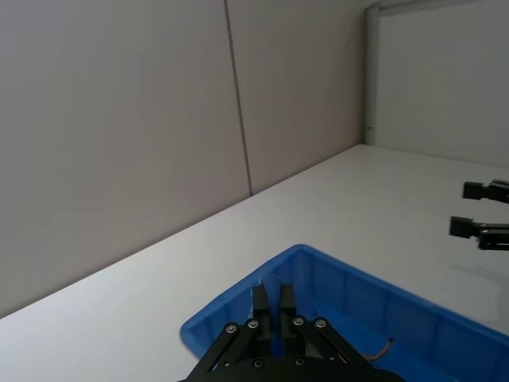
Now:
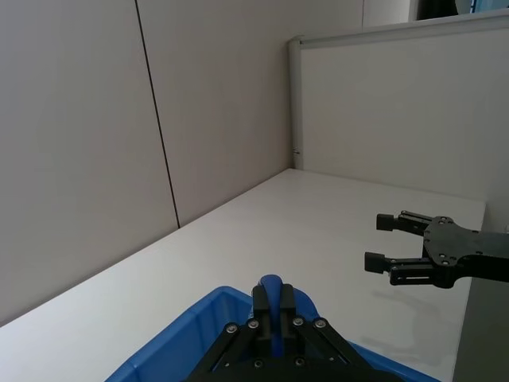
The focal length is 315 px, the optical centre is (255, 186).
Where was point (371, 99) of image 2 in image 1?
[458, 67]
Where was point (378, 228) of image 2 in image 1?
[464, 196]
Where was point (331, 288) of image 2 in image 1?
[404, 258]
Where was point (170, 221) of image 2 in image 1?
[243, 188]
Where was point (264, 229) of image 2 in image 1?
[334, 200]
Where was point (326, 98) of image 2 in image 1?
[405, 68]
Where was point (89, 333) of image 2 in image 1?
[178, 278]
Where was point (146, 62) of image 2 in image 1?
[228, 34]
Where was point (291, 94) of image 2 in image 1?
[366, 65]
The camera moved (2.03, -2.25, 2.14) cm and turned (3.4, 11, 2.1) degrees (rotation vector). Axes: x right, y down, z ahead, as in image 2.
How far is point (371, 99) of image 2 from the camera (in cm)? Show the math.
Match in image 1: (458, 67)
Lens distortion: small
Without the rotation = (458, 67) rotated by (-3.4, -11, -2.1) degrees = (375, 92)
Disparity in y = 92 − 99 = -7 px, too small to triangulate
Depth by eye ≈ 72.3 cm
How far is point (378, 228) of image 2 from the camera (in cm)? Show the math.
Match in image 1: (464, 196)
Lens distortion: small
Without the rotation = (464, 196) rotated by (-3.4, -11, -2.1) degrees = (387, 207)
Disparity in y = 207 − 228 = -21 px
Pixels from centre = 207 − 186 = 21 px
Depth = (focal length × move down − pixels from centre × move ahead) ÷ disparity = (315 × (-2.25) − 21 × 2.14) ÷ (-21) = (-708.75 − 44.94) ÷ (-21) = -753.69 ÷ (-21) = 35.9 cm
